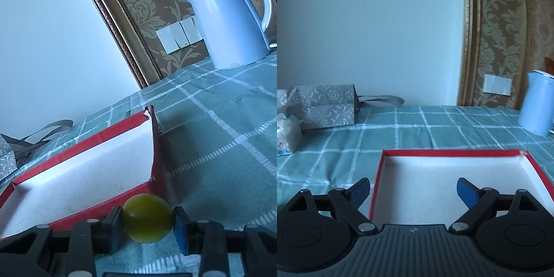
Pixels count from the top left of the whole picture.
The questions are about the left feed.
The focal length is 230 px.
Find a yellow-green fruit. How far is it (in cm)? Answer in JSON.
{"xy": [147, 218], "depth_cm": 12.4}
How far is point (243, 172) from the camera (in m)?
0.191
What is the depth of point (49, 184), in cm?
37.2
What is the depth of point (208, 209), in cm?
17.7
